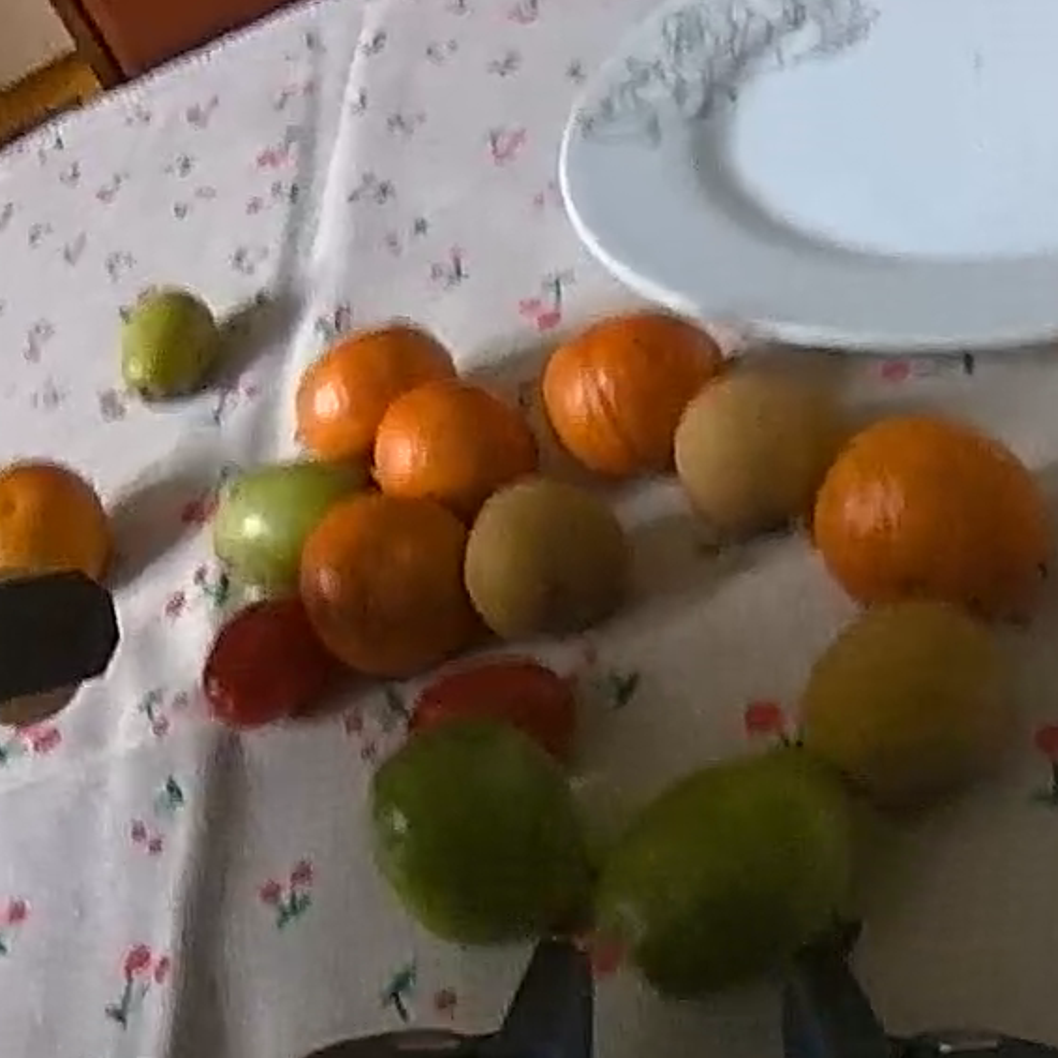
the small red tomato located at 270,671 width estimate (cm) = 2
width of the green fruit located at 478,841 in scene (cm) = 3
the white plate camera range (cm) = 29
